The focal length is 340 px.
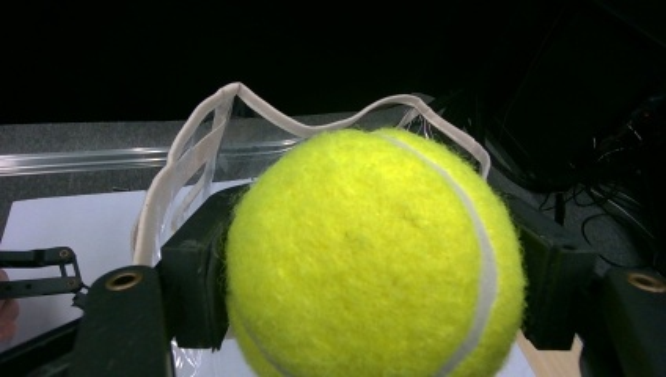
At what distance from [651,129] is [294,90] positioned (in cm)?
152.9

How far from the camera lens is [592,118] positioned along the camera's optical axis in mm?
1258

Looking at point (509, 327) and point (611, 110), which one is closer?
point (509, 327)

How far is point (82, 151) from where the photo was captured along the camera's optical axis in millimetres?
1227

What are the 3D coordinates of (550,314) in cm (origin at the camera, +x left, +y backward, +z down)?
(-4.7, -7.2, 2.7)

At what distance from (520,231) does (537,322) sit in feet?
0.066

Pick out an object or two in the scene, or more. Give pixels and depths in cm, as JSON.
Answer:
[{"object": "tennis ball", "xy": [369, 259], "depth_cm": 6.1}]

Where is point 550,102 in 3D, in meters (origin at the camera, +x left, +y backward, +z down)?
(-0.857, -1.324, -0.338)

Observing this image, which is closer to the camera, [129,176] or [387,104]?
[387,104]

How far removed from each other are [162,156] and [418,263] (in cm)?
138.9

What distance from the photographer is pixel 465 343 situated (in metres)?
0.061

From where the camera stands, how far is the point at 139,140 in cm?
131.0

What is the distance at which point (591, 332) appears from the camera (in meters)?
0.068

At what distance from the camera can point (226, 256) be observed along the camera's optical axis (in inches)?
2.97

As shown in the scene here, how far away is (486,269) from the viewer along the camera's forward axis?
6.4 centimetres

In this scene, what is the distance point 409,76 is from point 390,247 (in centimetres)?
143.3

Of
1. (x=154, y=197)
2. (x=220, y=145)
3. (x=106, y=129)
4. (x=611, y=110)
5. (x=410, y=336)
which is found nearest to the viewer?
(x=410, y=336)

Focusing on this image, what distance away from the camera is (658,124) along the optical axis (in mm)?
1433
